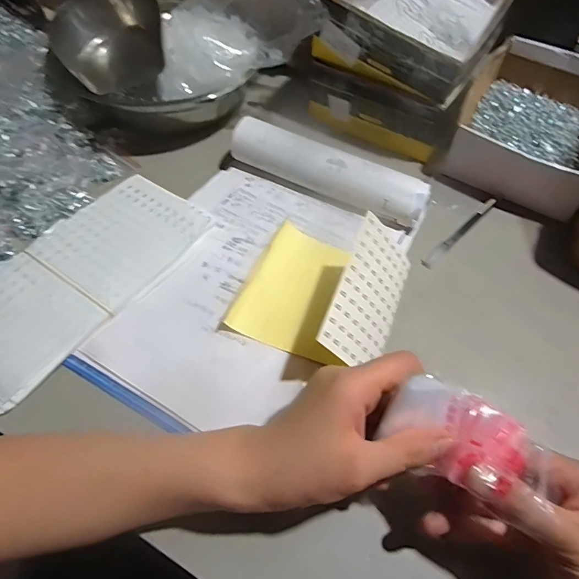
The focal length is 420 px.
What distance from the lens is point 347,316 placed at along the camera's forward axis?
32.4 cm

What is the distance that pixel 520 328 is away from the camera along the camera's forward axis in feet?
1.276

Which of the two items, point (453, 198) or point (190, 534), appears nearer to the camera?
point (190, 534)

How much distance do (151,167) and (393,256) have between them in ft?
1.023

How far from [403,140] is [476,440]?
37.6cm

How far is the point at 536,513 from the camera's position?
21.9 cm

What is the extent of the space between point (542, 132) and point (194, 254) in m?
0.459

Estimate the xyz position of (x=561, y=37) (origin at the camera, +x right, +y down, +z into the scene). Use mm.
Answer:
(396, -367, 575)

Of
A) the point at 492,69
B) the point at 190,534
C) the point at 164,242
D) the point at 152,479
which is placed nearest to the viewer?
the point at 152,479

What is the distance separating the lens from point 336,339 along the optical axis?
316 millimetres

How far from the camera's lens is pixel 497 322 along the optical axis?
0.397m

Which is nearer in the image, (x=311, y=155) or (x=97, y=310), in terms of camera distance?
(x=97, y=310)

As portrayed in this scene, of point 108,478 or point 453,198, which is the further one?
point 453,198

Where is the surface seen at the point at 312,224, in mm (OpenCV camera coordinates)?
(25, -68, 436)

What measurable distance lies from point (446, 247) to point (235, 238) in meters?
0.222

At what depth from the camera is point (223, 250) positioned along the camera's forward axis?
0.427 m

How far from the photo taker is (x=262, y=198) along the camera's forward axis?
0.465 m

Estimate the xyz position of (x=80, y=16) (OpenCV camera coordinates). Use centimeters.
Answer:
(-25.6, -33.8, 54.0)

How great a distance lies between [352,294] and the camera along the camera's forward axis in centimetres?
32.7

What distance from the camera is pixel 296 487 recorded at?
0.246 m

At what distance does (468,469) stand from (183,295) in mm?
277

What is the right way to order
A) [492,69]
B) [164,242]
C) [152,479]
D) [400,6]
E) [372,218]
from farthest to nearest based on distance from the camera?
1. [492,69]
2. [400,6]
3. [164,242]
4. [372,218]
5. [152,479]

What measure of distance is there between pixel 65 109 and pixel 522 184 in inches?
21.05
